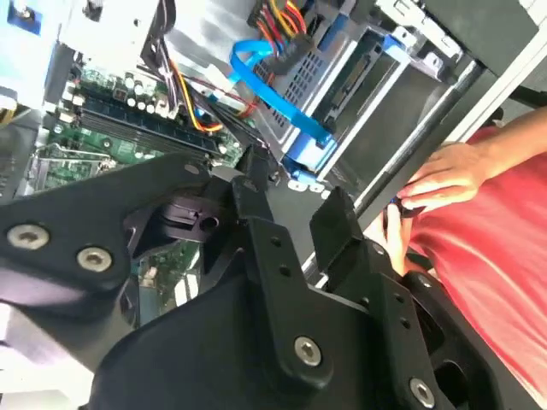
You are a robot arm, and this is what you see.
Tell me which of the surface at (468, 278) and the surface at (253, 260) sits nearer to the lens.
It's the surface at (253, 260).

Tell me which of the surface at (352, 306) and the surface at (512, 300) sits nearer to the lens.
It's the surface at (352, 306).

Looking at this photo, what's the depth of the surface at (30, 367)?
6.2 centimeters, roughly.

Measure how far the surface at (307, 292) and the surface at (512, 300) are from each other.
Best guess: 72.9 centimeters.

